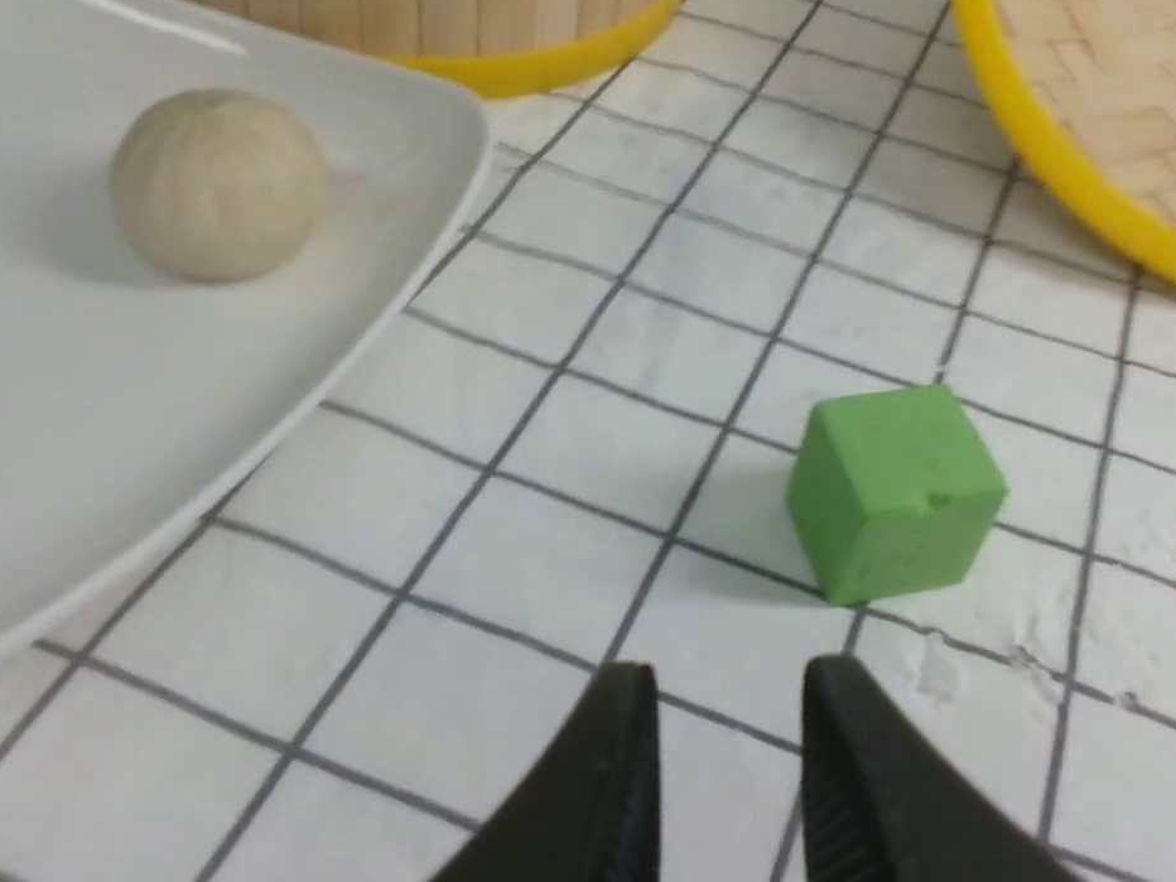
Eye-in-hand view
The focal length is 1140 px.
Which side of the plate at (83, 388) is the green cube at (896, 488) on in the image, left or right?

Right.

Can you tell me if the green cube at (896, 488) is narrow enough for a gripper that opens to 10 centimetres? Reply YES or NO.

YES.

